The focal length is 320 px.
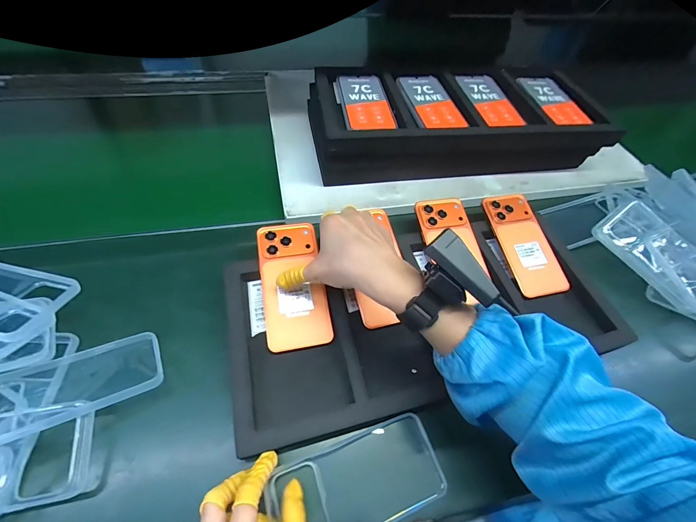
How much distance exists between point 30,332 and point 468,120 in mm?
622

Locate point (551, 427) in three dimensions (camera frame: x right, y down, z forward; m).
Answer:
(0.150, 0.123, 0.237)

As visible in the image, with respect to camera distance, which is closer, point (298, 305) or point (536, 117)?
point (298, 305)

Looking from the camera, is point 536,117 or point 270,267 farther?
point 536,117

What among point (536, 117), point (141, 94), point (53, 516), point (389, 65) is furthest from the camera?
point (389, 65)

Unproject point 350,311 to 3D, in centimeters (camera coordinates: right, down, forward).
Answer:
(0.3, 6.4, 41.2)

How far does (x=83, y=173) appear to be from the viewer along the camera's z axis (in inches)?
49.85

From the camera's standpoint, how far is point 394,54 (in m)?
1.516

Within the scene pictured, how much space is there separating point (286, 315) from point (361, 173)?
0.262 metres

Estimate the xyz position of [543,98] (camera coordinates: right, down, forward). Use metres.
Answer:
(0.358, -0.299, 0.589)

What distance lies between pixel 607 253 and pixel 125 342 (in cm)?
66.2

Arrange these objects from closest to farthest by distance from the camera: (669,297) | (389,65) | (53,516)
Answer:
1. (53,516)
2. (669,297)
3. (389,65)

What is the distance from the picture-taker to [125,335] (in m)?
0.386

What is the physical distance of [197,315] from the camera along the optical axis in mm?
407

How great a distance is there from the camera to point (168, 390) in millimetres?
360

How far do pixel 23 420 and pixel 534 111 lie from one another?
0.782m

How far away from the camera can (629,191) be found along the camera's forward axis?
1.855 ft

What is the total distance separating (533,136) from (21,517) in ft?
2.437

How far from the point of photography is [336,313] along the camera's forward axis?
38.9cm

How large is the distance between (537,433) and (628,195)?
527 millimetres

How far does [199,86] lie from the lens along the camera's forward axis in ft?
2.394

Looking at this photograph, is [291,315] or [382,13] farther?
[382,13]

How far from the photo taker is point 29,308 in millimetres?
336
